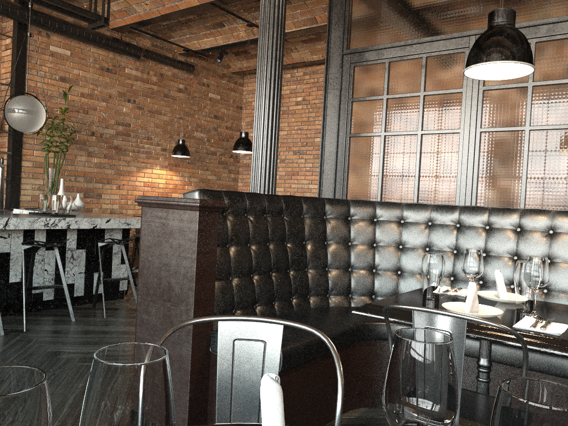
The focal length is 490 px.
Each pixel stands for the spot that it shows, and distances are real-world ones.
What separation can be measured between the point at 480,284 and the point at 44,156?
5.24m

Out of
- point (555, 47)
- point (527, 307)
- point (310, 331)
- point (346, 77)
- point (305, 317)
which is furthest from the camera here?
point (346, 77)

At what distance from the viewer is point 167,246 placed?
2469 mm

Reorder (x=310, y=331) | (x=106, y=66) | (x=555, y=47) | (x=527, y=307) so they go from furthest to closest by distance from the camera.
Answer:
(x=106, y=66) > (x=555, y=47) > (x=527, y=307) > (x=310, y=331)

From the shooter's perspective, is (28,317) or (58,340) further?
(28,317)

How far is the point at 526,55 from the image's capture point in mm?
2025

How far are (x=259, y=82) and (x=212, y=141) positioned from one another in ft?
17.1

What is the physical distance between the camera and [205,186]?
28.5 feet

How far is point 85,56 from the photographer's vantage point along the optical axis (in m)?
6.74

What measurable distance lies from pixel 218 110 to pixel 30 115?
183 inches

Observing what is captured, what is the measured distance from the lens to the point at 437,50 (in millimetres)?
3747

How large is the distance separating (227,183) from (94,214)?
3.79 metres

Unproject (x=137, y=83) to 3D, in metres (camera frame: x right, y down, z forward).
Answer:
(-2.21, -1.96, 7.44)

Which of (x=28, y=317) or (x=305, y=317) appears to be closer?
(x=305, y=317)

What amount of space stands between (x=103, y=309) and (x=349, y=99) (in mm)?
3108

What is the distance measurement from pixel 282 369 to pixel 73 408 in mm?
1239

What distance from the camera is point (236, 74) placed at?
9.09m

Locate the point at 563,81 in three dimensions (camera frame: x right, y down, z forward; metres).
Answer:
(1.85, -0.87, 3.25)

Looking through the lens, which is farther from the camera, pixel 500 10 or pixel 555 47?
pixel 555 47

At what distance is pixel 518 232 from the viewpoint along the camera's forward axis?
9.83 ft

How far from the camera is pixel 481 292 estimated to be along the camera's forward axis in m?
2.43

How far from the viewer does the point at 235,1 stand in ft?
18.9

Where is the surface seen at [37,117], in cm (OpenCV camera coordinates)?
(-226, -88, 451)
